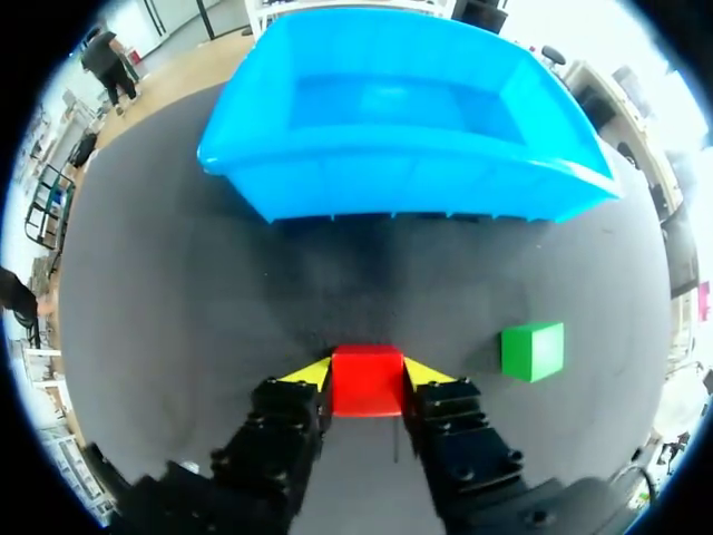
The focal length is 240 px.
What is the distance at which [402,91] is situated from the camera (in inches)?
5.97

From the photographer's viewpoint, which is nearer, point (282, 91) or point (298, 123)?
point (282, 91)

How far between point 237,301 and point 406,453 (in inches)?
5.24

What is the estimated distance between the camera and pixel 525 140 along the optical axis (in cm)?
15.2

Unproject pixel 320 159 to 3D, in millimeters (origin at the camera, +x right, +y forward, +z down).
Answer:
(-16, 74, -39)

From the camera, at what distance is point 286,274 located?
124 millimetres

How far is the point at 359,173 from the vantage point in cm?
8.6

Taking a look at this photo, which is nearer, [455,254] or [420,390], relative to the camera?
[420,390]

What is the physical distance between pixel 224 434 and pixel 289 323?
0.09 m

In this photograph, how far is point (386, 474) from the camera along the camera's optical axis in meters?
0.10

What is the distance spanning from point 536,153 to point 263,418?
0.14 m

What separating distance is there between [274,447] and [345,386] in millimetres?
38

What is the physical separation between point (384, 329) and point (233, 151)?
10.7 centimetres

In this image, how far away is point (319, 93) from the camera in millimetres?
145

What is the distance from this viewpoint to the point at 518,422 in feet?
0.37

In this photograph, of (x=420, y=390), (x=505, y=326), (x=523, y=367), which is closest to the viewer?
(x=420, y=390)

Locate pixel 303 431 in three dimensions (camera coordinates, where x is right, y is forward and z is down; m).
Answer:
(-0.020, 0.061, 0.051)

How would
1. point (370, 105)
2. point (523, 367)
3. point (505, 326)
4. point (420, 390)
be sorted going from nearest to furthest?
point (420, 390) < point (523, 367) < point (505, 326) < point (370, 105)

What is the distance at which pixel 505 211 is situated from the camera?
127 mm

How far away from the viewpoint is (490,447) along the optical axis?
0.165 ft

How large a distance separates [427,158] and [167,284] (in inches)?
6.64

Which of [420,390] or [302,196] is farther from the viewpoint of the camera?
[302,196]

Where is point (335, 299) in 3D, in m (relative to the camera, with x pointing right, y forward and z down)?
(-0.016, 0.123, 0.014)
